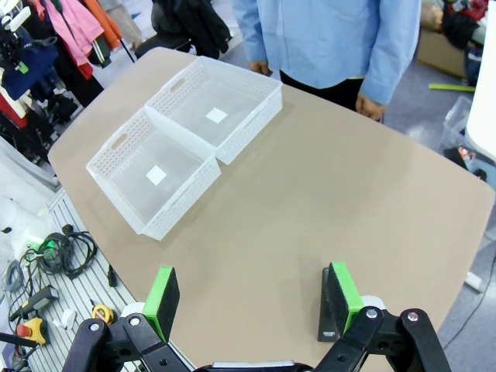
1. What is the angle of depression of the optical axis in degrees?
57
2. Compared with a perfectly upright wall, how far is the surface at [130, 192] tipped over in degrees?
88
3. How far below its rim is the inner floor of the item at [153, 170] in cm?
7.3
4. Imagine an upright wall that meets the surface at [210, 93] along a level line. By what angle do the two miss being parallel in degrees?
89
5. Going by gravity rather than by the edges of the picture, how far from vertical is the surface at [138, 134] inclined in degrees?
9
